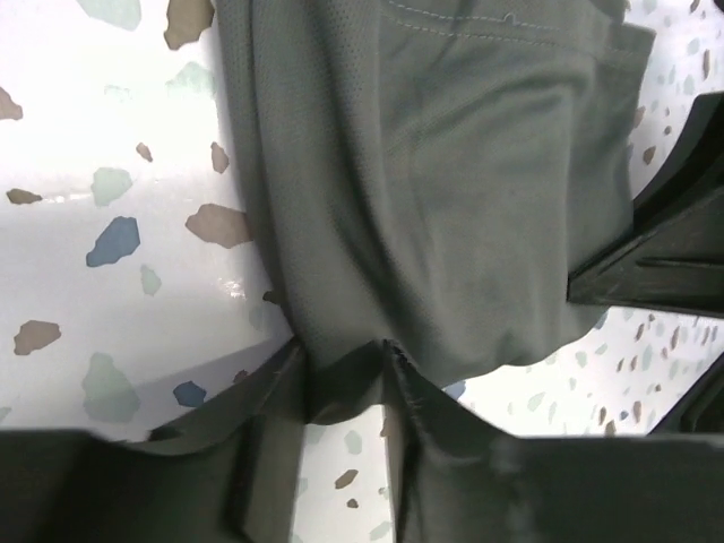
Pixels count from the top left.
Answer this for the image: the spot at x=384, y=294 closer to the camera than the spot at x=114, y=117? nope
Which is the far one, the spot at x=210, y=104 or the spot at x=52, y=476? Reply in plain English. It would be the spot at x=210, y=104.
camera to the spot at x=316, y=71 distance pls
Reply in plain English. It's about 129 mm away.
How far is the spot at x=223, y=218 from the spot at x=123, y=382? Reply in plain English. It comes to 53 mm.
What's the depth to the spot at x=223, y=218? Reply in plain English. That's 131 mm.
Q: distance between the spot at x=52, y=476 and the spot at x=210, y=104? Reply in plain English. About 115 mm, straight-line.
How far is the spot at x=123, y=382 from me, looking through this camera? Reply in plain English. It's about 120 mm away.
